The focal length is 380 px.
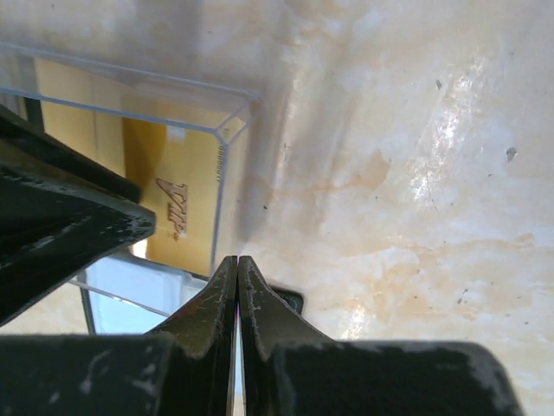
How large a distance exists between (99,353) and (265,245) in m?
0.187

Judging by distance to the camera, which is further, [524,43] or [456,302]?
[456,302]

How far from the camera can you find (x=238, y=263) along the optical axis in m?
0.133

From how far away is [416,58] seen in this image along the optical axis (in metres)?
0.158

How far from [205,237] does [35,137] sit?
84 millimetres

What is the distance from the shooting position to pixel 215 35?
168 millimetres

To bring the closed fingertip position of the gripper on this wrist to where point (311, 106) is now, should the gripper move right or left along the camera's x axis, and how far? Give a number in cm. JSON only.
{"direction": "right", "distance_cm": 3.1}

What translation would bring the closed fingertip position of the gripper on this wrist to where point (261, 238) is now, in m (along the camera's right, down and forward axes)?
(0.006, -0.004, 0.068)

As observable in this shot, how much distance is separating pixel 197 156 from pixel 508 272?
163 mm

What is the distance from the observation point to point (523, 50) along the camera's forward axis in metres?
0.150

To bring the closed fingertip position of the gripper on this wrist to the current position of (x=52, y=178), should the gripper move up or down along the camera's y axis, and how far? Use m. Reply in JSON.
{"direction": "up", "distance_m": 0.031}

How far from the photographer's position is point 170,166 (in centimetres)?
16.7

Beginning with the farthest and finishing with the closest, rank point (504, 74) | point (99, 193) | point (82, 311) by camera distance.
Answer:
point (82, 311)
point (504, 74)
point (99, 193)

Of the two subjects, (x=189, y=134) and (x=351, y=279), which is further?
(x=351, y=279)

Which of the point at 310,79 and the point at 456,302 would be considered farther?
the point at 456,302

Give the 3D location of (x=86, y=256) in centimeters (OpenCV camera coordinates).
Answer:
(-7.5, 1.9, 14.2)

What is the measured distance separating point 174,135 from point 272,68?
2.13 inches

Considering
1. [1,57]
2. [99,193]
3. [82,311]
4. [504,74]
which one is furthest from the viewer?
[82,311]

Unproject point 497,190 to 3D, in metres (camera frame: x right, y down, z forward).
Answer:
(0.099, -0.008, 0.176)

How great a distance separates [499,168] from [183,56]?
0.501 ft

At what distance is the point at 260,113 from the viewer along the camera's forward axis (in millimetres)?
181

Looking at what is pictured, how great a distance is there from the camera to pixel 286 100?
17.6 cm

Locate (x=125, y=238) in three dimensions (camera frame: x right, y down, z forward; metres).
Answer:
(-0.063, 0.013, 0.151)

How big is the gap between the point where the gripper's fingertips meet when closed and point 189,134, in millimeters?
58

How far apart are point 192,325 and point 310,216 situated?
130mm

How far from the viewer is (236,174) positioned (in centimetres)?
20.0

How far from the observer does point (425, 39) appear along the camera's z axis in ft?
0.505
